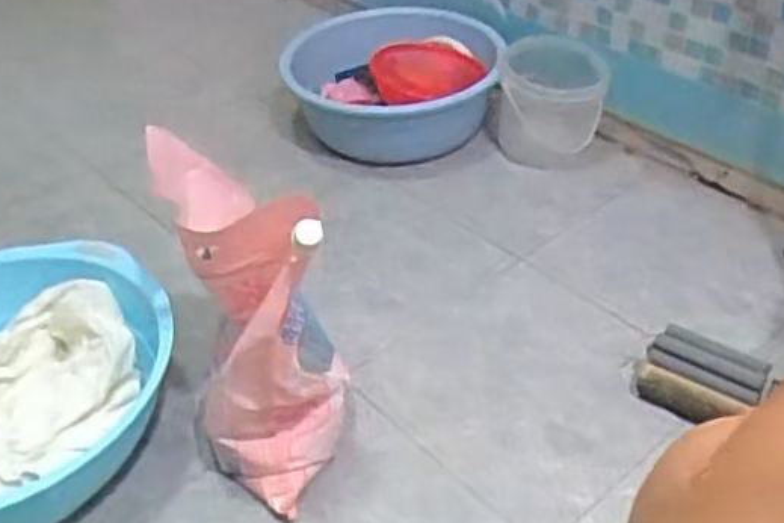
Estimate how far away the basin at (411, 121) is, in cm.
143.6
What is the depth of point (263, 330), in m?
0.80
